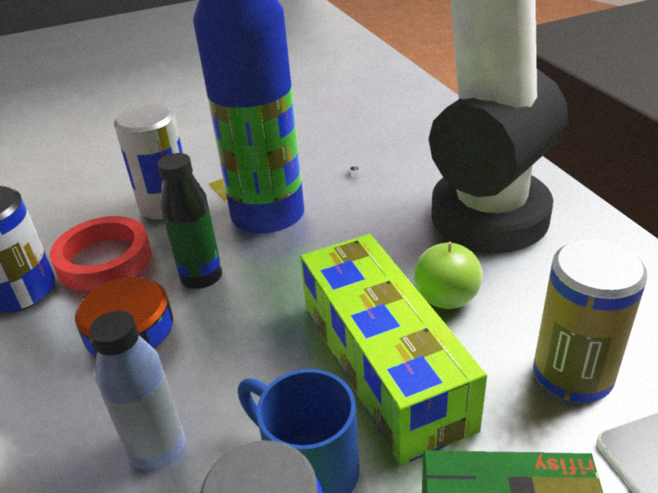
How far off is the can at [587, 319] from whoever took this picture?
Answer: 47.5 centimeters.
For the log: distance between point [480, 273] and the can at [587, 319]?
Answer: 14.3 centimeters.
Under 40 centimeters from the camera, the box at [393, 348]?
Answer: Nope.
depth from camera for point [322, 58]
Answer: 113.8 centimeters.
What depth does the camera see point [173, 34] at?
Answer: 128.1 centimeters.
